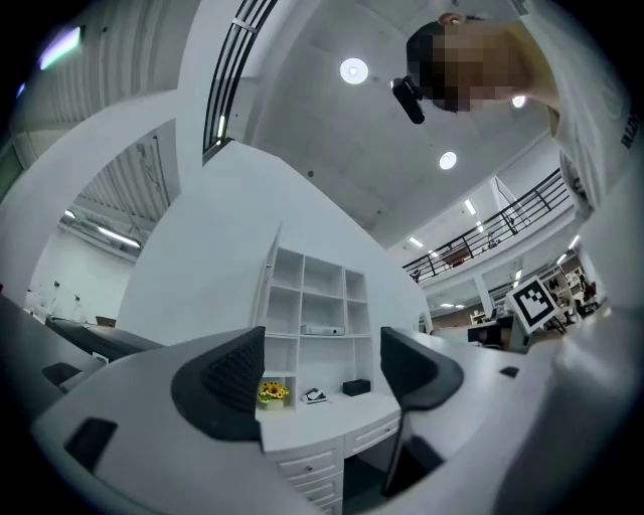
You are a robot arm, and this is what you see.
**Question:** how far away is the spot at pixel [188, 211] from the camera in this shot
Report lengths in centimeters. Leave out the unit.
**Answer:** 109.3

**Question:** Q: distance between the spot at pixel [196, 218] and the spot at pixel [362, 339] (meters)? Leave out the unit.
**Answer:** 1.906

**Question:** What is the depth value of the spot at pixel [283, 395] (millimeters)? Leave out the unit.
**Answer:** 728

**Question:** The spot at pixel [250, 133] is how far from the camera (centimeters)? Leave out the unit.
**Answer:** 260.4

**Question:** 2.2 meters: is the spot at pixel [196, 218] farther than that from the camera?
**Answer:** no

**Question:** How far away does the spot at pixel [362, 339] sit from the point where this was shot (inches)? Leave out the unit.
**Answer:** 52.3

